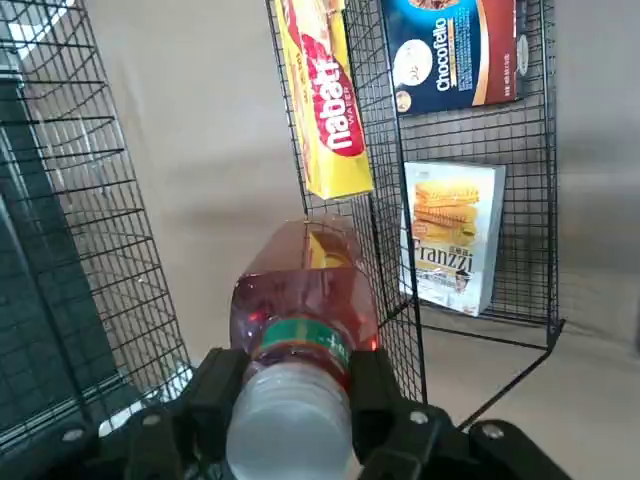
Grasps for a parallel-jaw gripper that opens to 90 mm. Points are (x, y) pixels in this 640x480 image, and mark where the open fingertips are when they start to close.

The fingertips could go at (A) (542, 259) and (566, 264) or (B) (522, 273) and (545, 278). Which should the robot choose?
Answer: A

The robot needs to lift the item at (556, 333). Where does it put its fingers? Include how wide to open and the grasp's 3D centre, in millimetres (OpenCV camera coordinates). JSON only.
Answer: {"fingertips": [[538, 224], [572, 234]], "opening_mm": 31, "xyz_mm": [229, -14, 378]}

